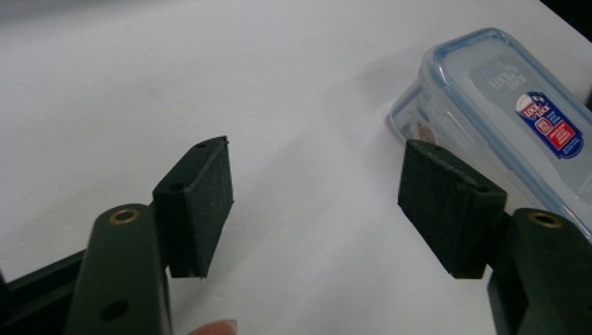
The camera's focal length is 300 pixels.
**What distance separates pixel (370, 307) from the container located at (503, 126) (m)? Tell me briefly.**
Approximately 0.105 m.

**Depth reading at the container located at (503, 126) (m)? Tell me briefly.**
Roughly 0.142 m from the viewpoint.

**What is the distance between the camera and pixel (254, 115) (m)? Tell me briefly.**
0.164 m, roughly.

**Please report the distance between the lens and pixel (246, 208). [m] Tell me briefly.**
About 0.138 m.

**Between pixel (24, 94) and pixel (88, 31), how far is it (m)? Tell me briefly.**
Around 0.047 m.

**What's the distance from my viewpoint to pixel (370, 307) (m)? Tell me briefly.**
The depth is 0.136 m.

